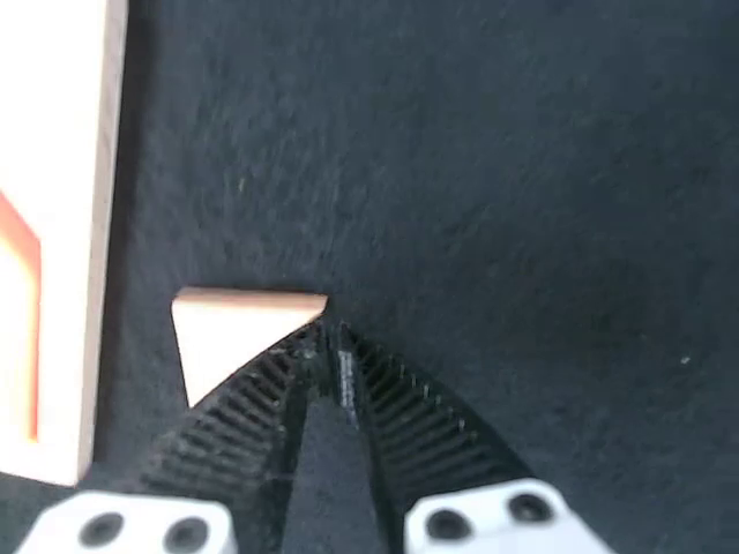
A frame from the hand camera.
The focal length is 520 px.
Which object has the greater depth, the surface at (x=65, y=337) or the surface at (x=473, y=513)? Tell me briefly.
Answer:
Farther: the surface at (x=65, y=337)
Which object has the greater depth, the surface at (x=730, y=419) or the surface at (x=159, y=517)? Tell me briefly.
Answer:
Farther: the surface at (x=730, y=419)
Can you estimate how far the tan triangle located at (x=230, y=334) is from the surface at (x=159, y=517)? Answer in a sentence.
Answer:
That's roughly 5.8cm.
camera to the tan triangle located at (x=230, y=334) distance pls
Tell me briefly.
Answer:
Roughly 12.9cm.
